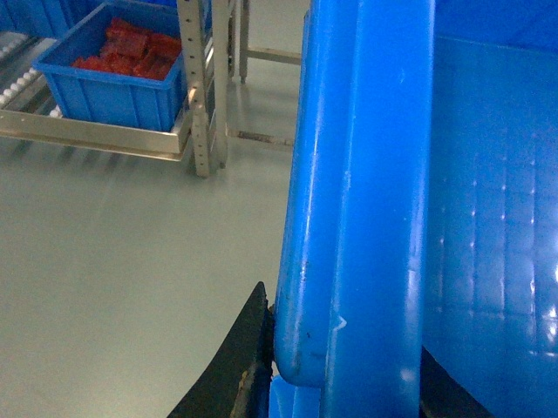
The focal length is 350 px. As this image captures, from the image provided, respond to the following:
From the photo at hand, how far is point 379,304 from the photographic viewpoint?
6.2 cm

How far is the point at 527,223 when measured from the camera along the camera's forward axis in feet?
0.76

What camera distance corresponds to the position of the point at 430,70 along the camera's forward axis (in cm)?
6.8

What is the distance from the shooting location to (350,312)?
6.3cm

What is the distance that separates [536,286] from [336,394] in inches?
8.86

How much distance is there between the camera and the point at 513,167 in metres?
0.24

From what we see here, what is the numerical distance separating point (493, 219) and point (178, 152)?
972 millimetres

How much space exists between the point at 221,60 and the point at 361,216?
1.09 meters

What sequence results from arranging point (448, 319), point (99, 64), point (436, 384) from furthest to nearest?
point (99, 64), point (448, 319), point (436, 384)

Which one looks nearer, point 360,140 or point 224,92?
point 360,140

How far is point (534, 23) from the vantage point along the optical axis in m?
0.24

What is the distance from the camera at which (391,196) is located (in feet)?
0.21

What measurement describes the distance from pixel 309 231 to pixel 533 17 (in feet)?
0.89

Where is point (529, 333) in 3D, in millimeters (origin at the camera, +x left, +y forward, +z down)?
(-152, 219, 74)

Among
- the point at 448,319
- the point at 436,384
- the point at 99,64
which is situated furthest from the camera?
the point at 99,64

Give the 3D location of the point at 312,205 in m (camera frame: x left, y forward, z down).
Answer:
(-0.005, 0.070, -0.002)

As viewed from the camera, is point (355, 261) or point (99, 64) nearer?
point (355, 261)

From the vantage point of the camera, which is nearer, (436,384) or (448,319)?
(436,384)

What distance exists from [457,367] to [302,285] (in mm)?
193

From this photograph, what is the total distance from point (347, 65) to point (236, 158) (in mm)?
1405

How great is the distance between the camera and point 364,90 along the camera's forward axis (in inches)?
2.65

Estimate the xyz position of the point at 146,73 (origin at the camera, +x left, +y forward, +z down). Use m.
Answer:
(0.445, 1.104, -0.453)

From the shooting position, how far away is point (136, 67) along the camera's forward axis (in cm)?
108.0
